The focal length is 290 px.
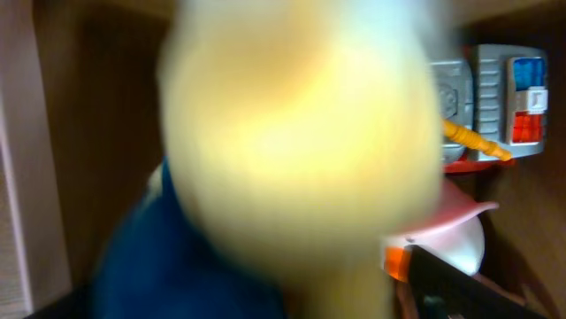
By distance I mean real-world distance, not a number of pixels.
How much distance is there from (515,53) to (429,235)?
7.2 centimetres

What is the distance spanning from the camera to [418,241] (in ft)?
0.380

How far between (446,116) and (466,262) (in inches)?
2.58

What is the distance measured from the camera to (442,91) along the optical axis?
94 millimetres

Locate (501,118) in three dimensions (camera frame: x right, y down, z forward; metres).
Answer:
(0.076, -0.015, 0.099)

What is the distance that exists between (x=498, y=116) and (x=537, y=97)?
1.4cm

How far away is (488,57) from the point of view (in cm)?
9.7

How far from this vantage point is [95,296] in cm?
6.6

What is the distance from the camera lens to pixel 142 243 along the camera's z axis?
6.5cm

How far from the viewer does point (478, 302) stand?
0.062 metres

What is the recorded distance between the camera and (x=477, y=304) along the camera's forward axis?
0.063m

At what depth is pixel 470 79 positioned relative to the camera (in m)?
0.097

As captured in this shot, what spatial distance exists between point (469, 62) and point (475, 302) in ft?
0.256

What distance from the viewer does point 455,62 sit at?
0.313ft

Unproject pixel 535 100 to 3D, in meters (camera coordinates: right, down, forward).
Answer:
(0.086, -0.020, 0.097)

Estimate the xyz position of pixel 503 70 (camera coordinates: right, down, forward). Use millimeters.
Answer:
(75, -31, 98)

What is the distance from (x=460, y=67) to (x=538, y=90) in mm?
28
